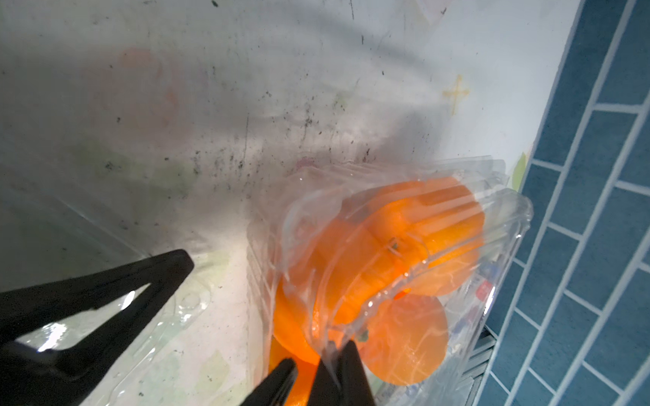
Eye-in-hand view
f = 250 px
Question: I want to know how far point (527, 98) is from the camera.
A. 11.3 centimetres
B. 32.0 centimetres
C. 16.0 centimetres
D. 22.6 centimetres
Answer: D. 22.6 centimetres

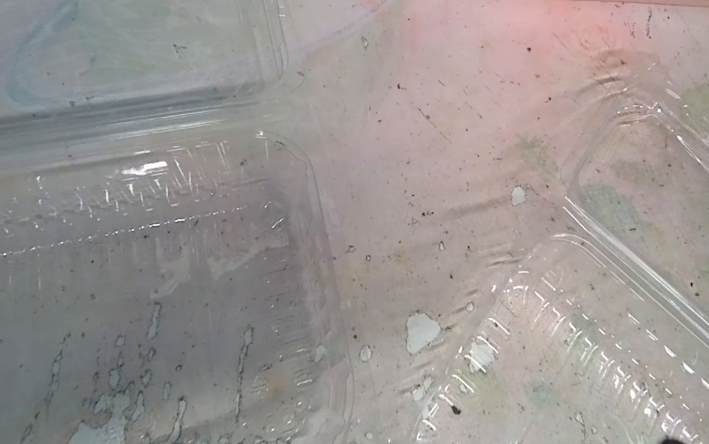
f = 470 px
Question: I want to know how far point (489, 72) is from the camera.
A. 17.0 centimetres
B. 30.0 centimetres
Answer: B. 30.0 centimetres

